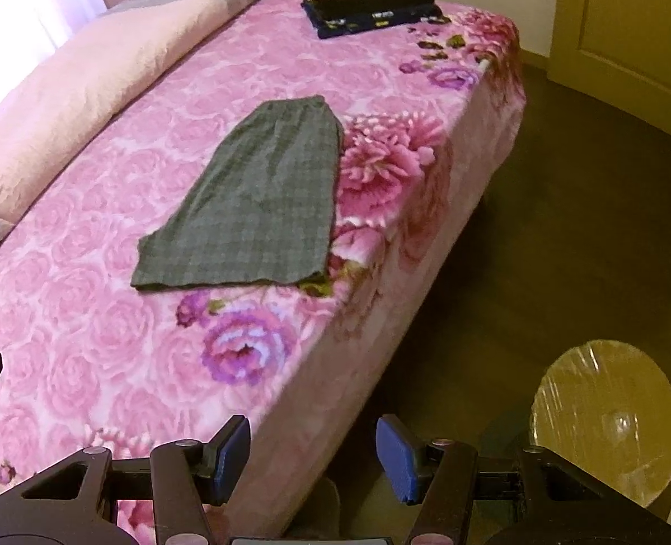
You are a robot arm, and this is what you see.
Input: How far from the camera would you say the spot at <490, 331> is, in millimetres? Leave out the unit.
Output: 977
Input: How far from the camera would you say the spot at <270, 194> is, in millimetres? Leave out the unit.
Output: 556
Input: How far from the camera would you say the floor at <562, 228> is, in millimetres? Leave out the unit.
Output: 1127
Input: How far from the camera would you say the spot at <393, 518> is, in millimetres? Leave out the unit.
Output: 752
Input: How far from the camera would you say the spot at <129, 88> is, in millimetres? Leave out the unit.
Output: 849
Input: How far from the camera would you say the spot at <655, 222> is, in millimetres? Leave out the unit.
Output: 1109
